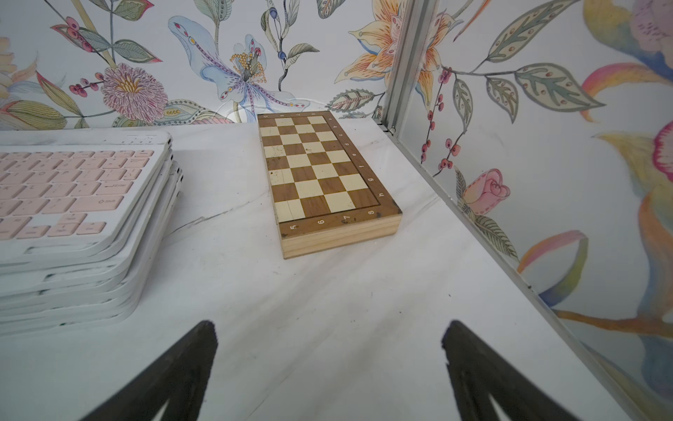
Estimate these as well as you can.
To line up with the chessboard at (320, 172), the gripper must shift left.
Along where the gripper points, the separation between its tips and the chessboard at (320, 172) is 204 mm.
Aligning the claw with the top pink keypad at (55, 190) in the gripper frame takes 216 mm left and 13 mm up.
The top pink keypad at (55, 190) lies at roughly 184 mm from the camera.
